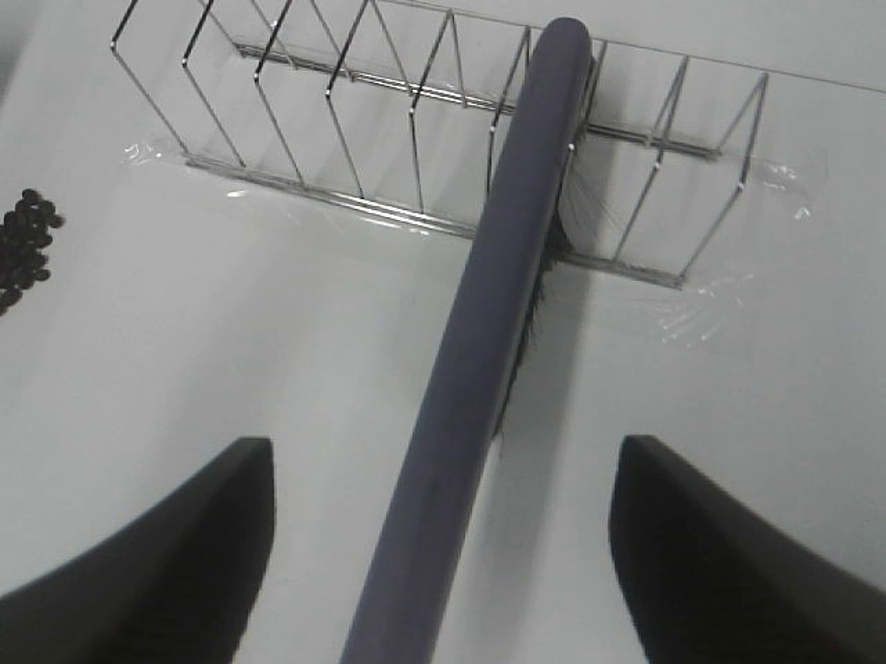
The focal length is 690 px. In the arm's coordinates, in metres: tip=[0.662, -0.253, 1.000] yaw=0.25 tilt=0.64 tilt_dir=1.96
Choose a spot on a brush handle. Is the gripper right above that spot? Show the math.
Brush handle: at (398, 619)
Spot straight below the gripper: (472, 492)
Error right in the picture ≈ -0.024 m
Error up in the picture ≈ -0.039 m
Picture right, in the arm's axes = (cos(yaw), sin(yaw)) = (cos(0.25), sin(0.25)) = (0.969, 0.247)
Picture up, in the arm's axes = (-sin(yaw), cos(yaw)) = (-0.247, 0.969)
Move = error right * picture right + error up * picture up = -0.024 * (0.969, 0.247) + (-0.039) * (-0.247, 0.969) = (-0.014, -0.044) m
Goal = tip + move = (0.662, -0.253) + (-0.014, -0.044) = (0.648, -0.297) m
Distance to move = sqrt((-0.014)^2 + (-0.044)^2) = 0.046 m
Lined up (within 0.02 m)? 0.046 >= 0.02, so no
